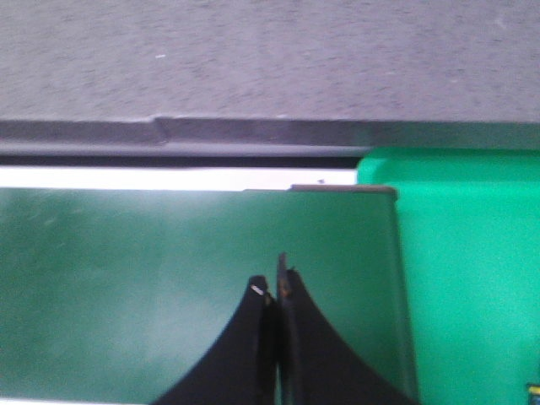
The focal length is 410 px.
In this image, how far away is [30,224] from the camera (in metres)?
0.300

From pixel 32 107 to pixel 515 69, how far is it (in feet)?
1.203

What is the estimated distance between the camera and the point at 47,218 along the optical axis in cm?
30.1

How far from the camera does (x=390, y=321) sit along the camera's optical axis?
26.7 centimetres

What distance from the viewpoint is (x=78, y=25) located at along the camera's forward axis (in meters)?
0.352

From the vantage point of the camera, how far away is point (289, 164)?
1.277 feet

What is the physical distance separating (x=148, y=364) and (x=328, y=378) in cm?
22.5

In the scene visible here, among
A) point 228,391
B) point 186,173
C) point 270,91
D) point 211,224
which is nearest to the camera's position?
point 228,391

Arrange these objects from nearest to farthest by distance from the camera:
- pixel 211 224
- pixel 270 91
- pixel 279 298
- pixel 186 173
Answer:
pixel 279 298
pixel 211 224
pixel 270 91
pixel 186 173

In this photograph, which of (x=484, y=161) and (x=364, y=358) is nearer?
(x=364, y=358)

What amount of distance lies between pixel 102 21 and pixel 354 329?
31.5 cm

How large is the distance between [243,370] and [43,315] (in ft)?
0.837

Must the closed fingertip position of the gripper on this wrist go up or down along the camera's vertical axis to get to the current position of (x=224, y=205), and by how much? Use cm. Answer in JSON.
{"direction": "up", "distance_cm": 2.3}

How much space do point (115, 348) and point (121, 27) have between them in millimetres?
253

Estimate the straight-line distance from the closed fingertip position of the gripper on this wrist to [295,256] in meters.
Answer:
0.170

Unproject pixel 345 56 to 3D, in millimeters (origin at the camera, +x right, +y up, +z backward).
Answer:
(62, 108, -329)

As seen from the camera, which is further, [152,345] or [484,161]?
[484,161]

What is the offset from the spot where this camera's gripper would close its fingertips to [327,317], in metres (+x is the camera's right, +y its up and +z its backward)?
(0.036, -0.049, -0.152)

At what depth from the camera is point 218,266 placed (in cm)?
28.4

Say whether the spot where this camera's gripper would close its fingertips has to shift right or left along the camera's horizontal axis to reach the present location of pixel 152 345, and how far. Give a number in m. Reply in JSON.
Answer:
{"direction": "left", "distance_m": 0.076}

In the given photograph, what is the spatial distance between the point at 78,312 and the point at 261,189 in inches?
5.80

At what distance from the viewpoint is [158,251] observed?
289 millimetres

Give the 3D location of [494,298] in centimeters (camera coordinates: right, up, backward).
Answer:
(18.2, -8.5, -33.6)

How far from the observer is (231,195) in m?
0.304

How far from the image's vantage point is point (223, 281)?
0.918 feet

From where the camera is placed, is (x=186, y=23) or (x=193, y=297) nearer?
(x=193, y=297)

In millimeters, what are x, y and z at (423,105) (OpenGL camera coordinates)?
(115, 64, -306)
